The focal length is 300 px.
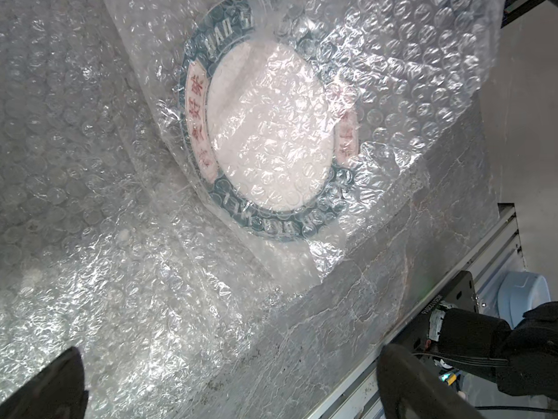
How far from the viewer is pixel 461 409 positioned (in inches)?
3.00

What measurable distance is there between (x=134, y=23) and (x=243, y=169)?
0.382 ft

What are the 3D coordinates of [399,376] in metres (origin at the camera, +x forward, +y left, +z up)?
(0.093, -0.033, -0.044)

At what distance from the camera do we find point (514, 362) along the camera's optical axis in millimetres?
324

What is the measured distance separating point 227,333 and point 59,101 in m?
0.178

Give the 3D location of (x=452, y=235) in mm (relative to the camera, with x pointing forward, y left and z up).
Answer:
(463, -234, -33)

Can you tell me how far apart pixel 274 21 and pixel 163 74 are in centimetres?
11.4

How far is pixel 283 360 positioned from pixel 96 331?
15.2cm

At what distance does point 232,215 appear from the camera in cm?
22.4

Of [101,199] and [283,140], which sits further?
[283,140]

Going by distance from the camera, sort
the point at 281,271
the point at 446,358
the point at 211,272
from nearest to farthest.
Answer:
the point at 211,272 → the point at 281,271 → the point at 446,358

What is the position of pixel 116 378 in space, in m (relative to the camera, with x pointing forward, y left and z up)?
(0.171, 0.098, -0.095)

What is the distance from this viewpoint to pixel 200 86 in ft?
0.687

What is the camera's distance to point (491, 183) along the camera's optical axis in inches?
21.98

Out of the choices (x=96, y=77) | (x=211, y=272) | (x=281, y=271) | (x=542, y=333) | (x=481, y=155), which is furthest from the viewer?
(x=481, y=155)

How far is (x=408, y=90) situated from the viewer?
0.894 ft

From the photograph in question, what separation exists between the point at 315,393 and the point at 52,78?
0.302 m

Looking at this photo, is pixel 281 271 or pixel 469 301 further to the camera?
pixel 469 301

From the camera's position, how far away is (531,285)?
538 mm

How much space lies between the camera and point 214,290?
0.214m

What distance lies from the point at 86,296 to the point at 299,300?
0.169m

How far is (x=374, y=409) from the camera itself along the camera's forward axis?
0.340m

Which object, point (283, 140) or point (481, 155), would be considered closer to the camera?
point (283, 140)
